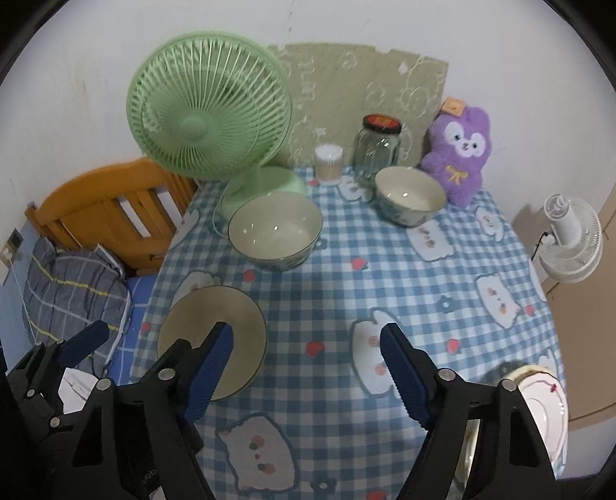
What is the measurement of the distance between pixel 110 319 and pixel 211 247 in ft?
1.83

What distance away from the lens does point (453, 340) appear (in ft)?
0.86

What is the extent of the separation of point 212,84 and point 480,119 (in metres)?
0.47

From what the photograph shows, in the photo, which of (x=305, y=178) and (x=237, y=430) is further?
(x=305, y=178)

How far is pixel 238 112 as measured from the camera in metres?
0.20

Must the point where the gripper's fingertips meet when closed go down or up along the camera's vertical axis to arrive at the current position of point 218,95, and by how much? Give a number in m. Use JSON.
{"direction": "up", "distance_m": 0.206}

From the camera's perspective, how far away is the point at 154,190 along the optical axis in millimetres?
520

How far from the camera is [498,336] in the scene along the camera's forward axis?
0.25 metres

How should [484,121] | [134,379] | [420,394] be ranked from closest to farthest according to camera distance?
[420,394]
[134,379]
[484,121]

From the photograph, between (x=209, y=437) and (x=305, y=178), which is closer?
(x=209, y=437)

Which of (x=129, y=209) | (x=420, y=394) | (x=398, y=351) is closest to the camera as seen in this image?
(x=420, y=394)

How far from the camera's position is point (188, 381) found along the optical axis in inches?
2.62

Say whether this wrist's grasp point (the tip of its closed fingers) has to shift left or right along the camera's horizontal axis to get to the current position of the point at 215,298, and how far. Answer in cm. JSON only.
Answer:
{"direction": "left", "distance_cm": 10.3}

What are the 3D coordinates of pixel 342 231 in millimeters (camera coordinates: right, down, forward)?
(59, -54, 384)

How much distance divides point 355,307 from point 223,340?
231 millimetres

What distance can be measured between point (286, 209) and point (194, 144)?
166mm

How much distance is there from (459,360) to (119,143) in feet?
2.62

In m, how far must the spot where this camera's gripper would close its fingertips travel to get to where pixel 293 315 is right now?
0.18

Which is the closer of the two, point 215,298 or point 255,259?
point 215,298

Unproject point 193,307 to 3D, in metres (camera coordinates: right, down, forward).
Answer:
(-0.128, 0.049, 0.245)

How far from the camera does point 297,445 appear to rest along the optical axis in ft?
0.68

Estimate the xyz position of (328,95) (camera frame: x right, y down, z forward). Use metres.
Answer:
(0.043, -0.320, 0.367)

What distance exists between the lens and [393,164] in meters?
0.39

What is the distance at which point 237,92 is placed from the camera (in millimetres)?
184

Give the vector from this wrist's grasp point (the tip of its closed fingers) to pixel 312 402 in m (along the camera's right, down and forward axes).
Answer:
(0.006, 0.120, 0.107)

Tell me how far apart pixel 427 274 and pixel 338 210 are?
19.0 centimetres

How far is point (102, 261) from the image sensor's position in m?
0.63
